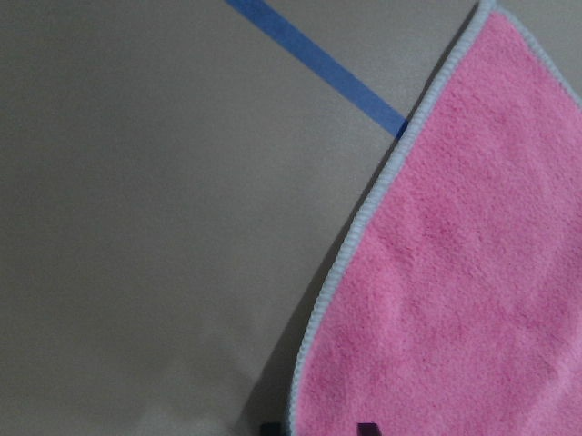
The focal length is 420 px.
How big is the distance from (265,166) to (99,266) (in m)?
0.069

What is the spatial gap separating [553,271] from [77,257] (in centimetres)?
21.8

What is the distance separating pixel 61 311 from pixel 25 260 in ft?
0.065

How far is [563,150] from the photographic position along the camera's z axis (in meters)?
0.219

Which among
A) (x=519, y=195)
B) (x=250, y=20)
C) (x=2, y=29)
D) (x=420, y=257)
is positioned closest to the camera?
(x=2, y=29)

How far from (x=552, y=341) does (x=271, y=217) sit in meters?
0.161

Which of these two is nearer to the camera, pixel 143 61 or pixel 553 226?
pixel 143 61

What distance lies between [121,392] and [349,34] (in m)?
0.162

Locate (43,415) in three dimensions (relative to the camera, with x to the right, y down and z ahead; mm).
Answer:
(-80, 64, 136)

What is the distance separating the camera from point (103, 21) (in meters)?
0.142

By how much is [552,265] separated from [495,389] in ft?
0.226

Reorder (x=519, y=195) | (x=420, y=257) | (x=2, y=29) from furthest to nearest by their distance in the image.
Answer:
(x=519, y=195) > (x=420, y=257) > (x=2, y=29)

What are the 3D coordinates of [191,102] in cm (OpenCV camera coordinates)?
(-3.6, -4.3, 15.3)

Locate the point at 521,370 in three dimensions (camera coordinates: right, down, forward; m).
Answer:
(0.113, 0.074, 0.206)

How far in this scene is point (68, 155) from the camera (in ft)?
0.455

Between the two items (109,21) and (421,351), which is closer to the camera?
(109,21)

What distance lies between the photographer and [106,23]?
14.3cm

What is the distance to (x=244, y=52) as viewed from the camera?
16.0 cm

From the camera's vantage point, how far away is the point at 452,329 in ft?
0.629

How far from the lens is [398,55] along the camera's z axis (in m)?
0.184

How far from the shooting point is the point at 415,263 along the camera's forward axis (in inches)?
7.30

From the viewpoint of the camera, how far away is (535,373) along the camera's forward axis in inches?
8.20

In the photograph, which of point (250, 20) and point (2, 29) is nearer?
point (2, 29)
